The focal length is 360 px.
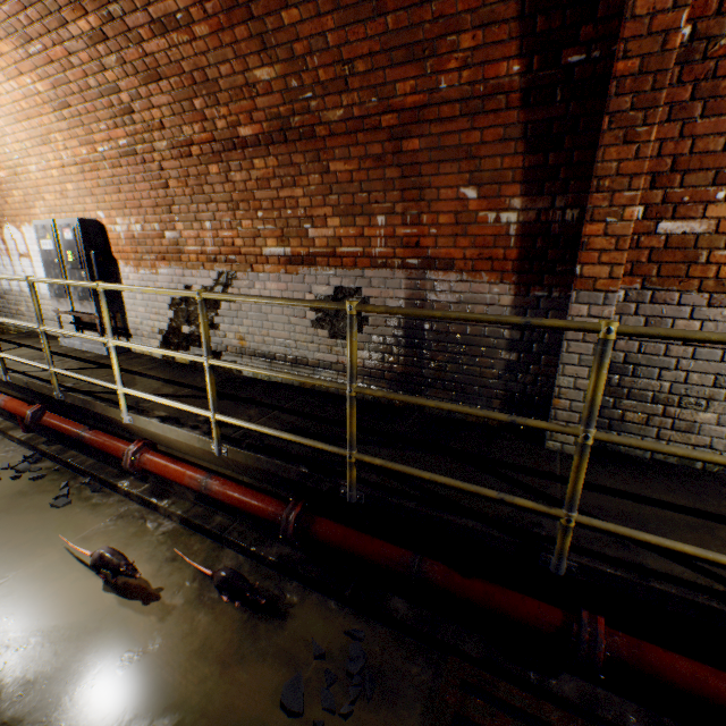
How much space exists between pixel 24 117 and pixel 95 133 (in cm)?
116

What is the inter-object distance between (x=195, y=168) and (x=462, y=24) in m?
2.95

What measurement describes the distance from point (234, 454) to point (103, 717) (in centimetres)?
160

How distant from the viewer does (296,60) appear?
2844 millimetres

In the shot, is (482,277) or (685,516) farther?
(482,277)

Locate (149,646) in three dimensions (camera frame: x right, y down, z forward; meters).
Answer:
(-1.42, 1.87, 2.40)

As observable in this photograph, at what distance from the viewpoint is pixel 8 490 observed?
3930 mm

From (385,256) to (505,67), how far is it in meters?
1.55

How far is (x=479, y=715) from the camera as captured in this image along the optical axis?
6.70 feet

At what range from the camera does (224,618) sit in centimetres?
259

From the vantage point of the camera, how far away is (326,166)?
3297 millimetres

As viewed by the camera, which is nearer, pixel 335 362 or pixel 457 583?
pixel 457 583

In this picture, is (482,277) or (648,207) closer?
(648,207)

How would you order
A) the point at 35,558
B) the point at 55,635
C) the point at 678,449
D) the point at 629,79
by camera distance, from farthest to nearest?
the point at 35,558 → the point at 55,635 → the point at 629,79 → the point at 678,449

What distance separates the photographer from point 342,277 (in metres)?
3.63

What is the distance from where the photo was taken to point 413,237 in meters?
3.19

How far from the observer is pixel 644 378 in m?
2.72

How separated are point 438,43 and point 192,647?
4.34 metres

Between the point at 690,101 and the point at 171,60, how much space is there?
3944 millimetres

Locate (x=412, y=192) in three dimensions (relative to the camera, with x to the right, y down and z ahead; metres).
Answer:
(0.42, -1.44, 3.06)

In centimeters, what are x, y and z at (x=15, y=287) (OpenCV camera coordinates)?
(-657, -142, 686)

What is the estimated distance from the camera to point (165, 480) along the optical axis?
148 inches

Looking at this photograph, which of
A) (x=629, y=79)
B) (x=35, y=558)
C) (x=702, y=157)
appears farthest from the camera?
(x=35, y=558)
